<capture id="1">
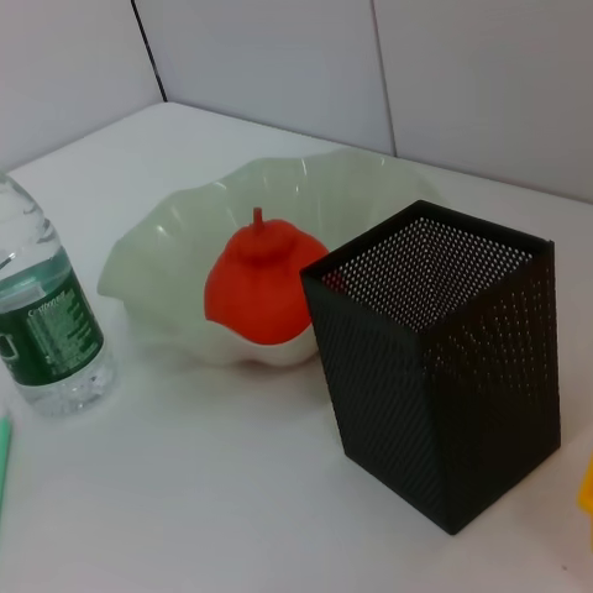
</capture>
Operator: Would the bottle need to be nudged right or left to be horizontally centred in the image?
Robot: Right
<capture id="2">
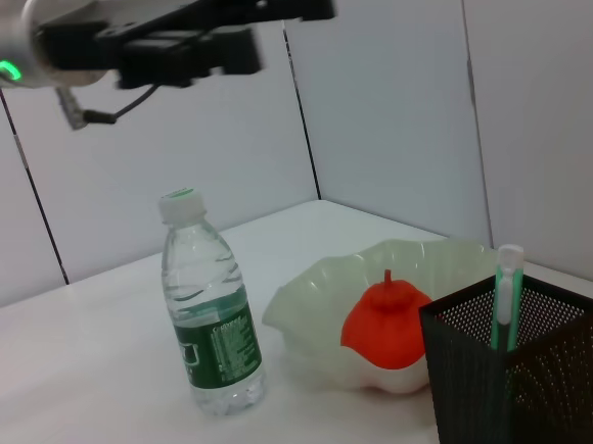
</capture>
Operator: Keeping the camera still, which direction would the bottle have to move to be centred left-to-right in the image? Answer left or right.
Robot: Right
